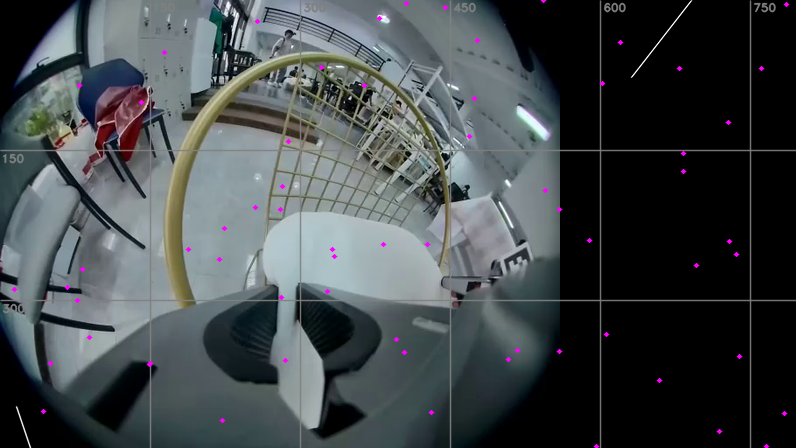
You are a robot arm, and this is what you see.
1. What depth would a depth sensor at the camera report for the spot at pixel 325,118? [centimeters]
Approximately 178.1 cm
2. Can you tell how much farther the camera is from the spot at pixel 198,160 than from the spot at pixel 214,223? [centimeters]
Approximately 20.8 cm
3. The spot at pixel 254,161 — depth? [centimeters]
Approximately 103.1 cm
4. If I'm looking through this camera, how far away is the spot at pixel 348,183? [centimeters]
Approximately 129.7 cm
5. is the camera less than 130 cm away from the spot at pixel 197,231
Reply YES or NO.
YES
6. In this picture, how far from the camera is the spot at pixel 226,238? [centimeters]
Approximately 64.4 cm
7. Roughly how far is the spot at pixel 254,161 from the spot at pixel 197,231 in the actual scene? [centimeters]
Approximately 72.1 cm
